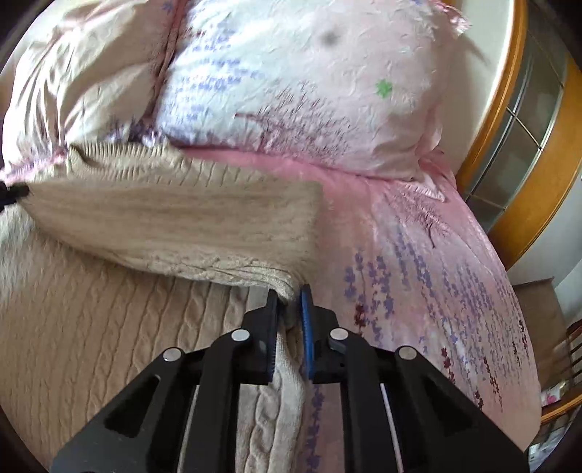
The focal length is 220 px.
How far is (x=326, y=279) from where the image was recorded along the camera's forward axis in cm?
17.0

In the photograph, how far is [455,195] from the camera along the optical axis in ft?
1.101

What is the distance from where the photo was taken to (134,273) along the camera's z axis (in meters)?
0.133

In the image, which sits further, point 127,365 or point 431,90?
point 431,90

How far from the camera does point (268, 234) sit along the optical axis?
0.170m

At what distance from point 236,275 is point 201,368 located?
0.080 meters

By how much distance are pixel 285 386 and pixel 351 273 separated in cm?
10.7

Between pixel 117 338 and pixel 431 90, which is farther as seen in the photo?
pixel 431 90

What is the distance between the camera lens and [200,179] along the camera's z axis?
0.208 meters

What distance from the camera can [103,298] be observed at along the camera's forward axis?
4.48 inches

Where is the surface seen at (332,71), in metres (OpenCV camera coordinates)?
(0.046, -0.180, 0.191)

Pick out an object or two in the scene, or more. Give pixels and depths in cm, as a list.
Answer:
- folded sleeve panel (175, 222): 16.6 cm

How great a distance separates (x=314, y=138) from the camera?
24.1cm

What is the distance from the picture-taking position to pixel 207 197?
191 millimetres

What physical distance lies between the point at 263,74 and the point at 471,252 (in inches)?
13.75

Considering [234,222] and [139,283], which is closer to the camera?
[139,283]

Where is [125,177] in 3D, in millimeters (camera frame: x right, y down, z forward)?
(-186, -68, 195)

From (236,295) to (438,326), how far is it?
0.170 meters
